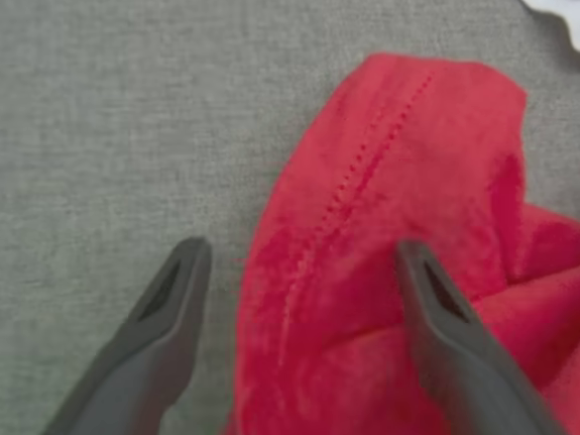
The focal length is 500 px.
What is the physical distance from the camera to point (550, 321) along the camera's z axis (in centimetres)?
10.0

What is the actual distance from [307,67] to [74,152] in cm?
6.1

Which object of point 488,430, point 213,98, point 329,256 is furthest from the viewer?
point 213,98

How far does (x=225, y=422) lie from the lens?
0.341ft

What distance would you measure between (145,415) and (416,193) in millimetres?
67

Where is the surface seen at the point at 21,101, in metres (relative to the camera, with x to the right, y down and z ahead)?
(-0.064, -0.028, 0.121)

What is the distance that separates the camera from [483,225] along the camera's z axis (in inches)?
4.10

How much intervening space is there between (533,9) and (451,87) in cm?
6.0

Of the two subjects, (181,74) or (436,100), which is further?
(181,74)

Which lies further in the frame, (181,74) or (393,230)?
(181,74)

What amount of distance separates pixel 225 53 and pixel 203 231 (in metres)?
0.048

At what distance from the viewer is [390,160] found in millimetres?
104

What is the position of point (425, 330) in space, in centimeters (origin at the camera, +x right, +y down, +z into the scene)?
(2.3, 1.9, 8.1)

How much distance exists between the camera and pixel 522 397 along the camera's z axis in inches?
2.60

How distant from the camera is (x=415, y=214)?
0.104 metres

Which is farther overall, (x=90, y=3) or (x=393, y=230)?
(x=90, y=3)

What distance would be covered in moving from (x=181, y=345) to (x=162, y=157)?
0.178 ft

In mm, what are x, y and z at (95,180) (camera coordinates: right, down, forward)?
(-45, -9, 116)

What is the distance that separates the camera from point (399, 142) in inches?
4.09

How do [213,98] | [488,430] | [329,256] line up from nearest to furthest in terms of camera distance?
[488,430] < [329,256] < [213,98]

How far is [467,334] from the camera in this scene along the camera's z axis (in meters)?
0.076

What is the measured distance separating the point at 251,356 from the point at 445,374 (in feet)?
0.130

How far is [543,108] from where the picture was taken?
13.2 centimetres
